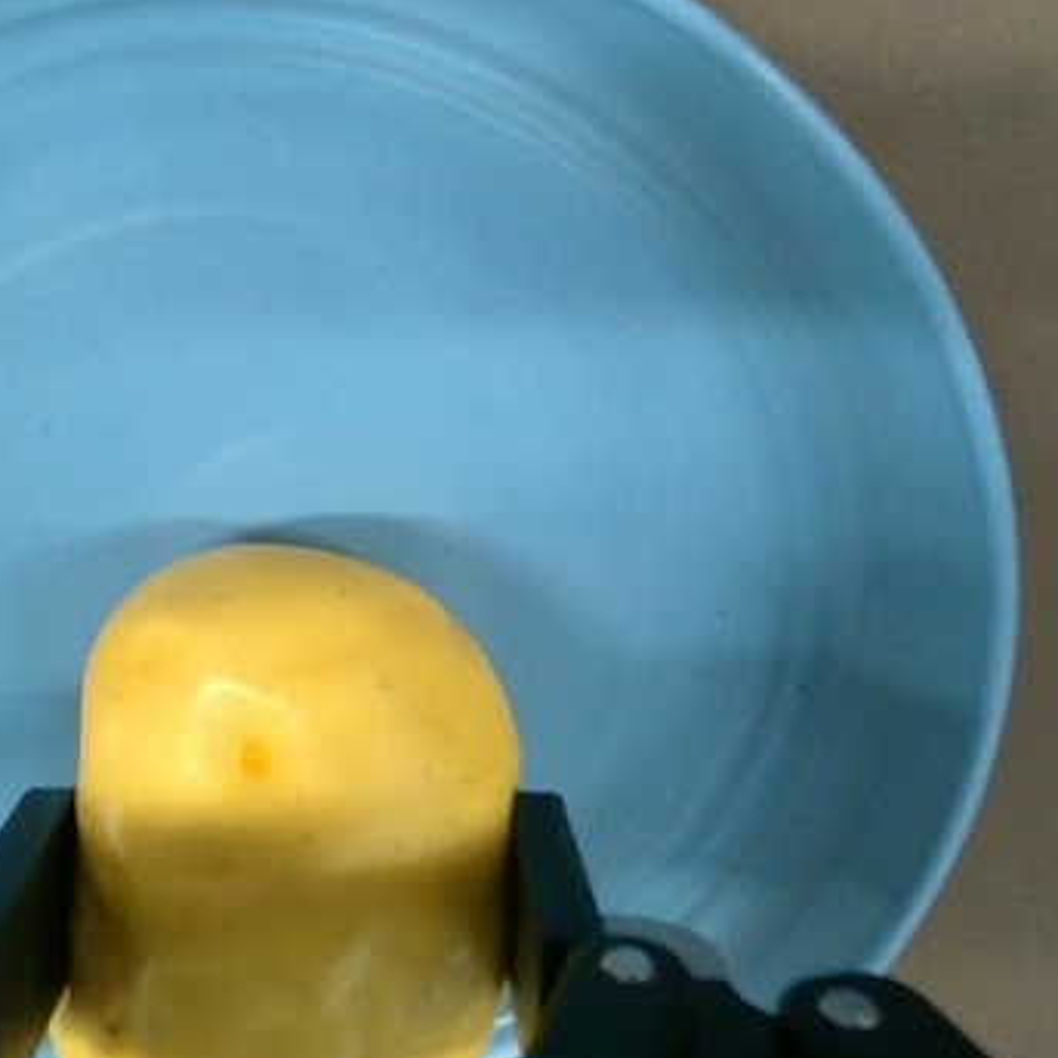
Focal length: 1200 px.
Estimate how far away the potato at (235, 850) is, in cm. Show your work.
Physical span ≈ 5.1 cm
Edges: (77, 841), (508, 867)
Span in the image = √((508 − 77)² + (867 − 841)²) = 432 px
Depth = focal length × physical span ÷ span in the image = 1200 × 5.1 ÷ 432 = 14.2 cm
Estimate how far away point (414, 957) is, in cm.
13.3
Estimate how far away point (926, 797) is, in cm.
15.3
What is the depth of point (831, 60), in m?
0.146
